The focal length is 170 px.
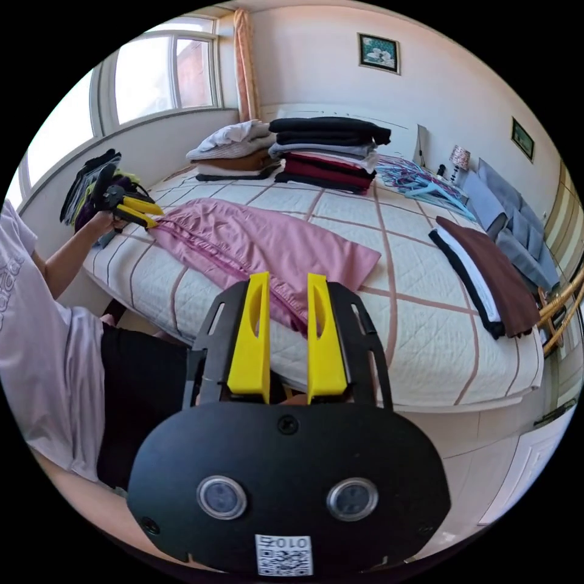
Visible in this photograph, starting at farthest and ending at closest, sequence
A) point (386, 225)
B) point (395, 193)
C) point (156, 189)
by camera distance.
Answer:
point (156, 189) > point (395, 193) > point (386, 225)

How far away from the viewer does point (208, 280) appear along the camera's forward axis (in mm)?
231

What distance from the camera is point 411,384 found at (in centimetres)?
17.4

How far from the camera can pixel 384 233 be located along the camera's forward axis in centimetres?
29.6

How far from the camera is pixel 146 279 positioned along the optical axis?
25.4 cm

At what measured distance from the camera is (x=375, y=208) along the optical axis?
364mm

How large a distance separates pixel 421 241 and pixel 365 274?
205 millimetres

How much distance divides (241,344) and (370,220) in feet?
1.21

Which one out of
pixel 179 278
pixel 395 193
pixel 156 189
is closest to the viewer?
pixel 179 278

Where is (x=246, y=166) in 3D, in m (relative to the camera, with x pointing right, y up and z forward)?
(-0.156, 0.440, 0.459)

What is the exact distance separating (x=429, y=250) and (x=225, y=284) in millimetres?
383

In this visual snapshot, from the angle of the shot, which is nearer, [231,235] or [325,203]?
[231,235]

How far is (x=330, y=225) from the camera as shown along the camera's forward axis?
0.30 metres

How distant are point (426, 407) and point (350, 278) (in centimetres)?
23.3

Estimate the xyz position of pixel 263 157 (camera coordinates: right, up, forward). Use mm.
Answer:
(-99, 470, 451)

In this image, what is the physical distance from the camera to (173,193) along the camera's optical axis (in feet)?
1.66

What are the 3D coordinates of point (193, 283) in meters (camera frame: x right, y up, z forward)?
(-0.149, 0.023, 0.232)

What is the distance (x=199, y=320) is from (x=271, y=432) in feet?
0.74

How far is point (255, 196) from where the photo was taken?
15.73 inches

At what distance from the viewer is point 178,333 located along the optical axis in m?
0.26

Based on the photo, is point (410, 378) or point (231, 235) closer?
point (410, 378)

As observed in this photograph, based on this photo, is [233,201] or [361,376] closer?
[361,376]

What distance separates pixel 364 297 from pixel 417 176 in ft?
2.43
